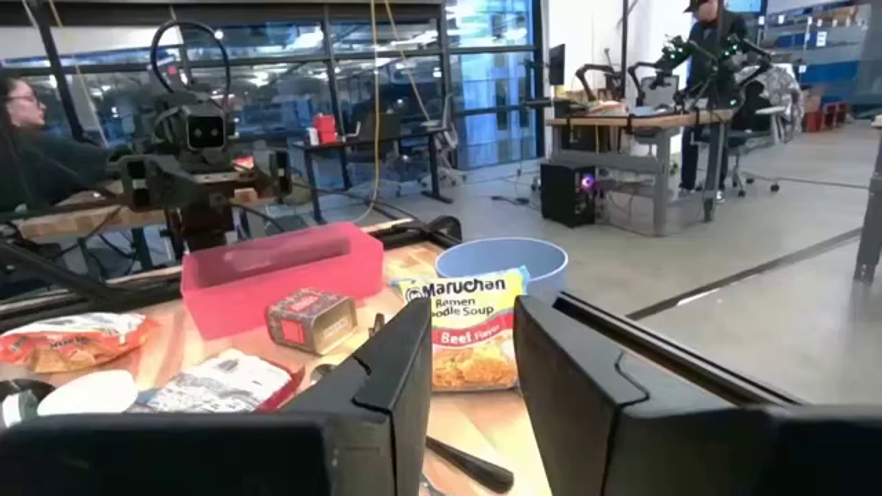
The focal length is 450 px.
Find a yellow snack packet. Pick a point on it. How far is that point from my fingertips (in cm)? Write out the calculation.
Where the fingertips would meet: pixel (483, 322), depth ~ 10.9 cm
Yellow snack packet: pixel (473, 301), depth ~ 40.7 cm
Forward = object depth - fingertip depth = 40.7 - 10.9 = 29.8 cm
Right of the fingertips ~ 2.0 cm
Down from the fingertips ~ 3.2 cm
Distance = sqrt(forward**2 + right**2 + down**2) = sqrt(29.8**2 + 2.0**2 + 3.2**2) = 30.0 cm
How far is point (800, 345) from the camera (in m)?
1.836
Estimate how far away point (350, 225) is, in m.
0.758
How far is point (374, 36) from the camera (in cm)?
430.4
